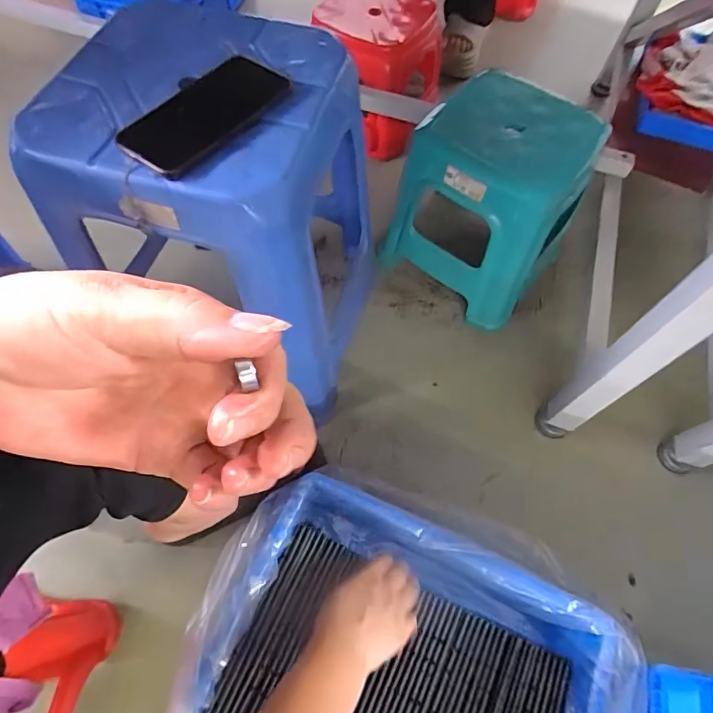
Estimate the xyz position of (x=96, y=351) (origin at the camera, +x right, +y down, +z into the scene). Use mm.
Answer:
(-84, -2, 149)

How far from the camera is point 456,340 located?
82.8 centimetres

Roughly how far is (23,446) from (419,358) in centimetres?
68.3

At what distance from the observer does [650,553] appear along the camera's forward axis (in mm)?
662

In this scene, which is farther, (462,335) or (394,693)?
(462,335)

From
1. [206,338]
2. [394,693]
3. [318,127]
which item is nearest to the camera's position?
[206,338]

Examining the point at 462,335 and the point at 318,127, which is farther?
the point at 462,335

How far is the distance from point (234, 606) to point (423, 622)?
0.740 feet

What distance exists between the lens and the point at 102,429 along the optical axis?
0.180m

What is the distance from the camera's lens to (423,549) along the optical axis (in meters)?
0.588

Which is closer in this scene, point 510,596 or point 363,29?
point 510,596

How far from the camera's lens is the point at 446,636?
55.6 cm

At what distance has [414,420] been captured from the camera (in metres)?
0.752

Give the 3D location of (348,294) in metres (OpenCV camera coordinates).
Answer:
(-0.014, -0.113, 0.837)

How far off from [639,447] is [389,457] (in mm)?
404

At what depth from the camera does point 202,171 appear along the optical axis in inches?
15.63

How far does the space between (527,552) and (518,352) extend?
13.51 inches

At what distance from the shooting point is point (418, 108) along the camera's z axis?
87.5cm

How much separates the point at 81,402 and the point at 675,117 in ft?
3.370

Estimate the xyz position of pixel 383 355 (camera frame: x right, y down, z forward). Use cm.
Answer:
(4.7, -0.2, 80.3)

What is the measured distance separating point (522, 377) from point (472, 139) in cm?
39.3

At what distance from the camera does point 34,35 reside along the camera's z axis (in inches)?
41.00

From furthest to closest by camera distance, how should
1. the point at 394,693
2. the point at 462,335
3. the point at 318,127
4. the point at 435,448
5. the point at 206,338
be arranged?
1. the point at 462,335
2. the point at 435,448
3. the point at 394,693
4. the point at 318,127
5. the point at 206,338
